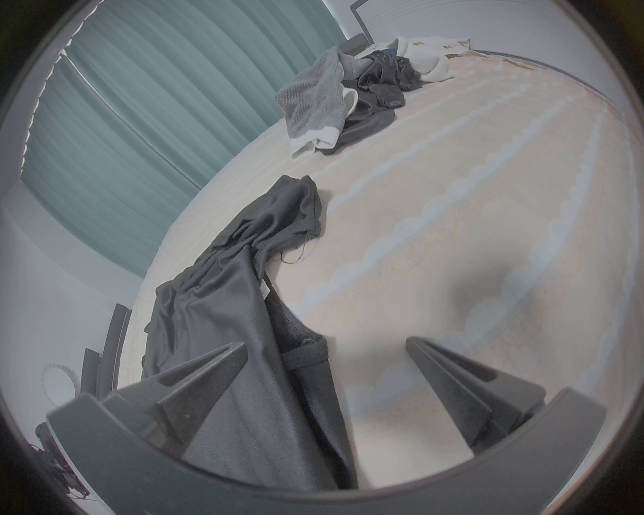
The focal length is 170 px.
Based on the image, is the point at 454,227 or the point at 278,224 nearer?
the point at 454,227

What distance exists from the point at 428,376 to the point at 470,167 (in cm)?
16.3

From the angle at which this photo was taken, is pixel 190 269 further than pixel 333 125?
Yes

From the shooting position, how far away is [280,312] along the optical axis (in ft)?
0.435

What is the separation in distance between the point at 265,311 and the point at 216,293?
103 mm

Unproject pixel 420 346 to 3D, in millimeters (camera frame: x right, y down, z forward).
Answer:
(48, 43, 71)

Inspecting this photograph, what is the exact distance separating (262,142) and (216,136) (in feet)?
2.807

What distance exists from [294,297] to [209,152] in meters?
1.598

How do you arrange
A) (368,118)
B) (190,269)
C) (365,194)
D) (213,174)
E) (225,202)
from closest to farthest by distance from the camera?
1. (365,194)
2. (368,118)
3. (190,269)
4. (225,202)
5. (213,174)

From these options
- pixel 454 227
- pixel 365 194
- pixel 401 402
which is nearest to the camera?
pixel 401 402

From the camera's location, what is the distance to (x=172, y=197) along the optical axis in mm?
1242

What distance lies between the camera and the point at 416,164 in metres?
0.144

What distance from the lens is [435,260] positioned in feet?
0.318

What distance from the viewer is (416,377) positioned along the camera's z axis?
0.072m

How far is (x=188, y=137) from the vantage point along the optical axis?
98.1 centimetres

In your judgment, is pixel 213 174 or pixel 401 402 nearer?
pixel 401 402

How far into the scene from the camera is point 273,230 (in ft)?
0.575

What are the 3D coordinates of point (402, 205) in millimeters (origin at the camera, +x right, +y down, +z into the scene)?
(66, -42, 130)

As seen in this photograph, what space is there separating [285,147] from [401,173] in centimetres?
35.4

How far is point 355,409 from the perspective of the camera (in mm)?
77

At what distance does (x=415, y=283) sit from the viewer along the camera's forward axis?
0.097m

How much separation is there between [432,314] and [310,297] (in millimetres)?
85

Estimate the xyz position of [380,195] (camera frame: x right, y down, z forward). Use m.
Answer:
(0.053, -0.056, 0.147)
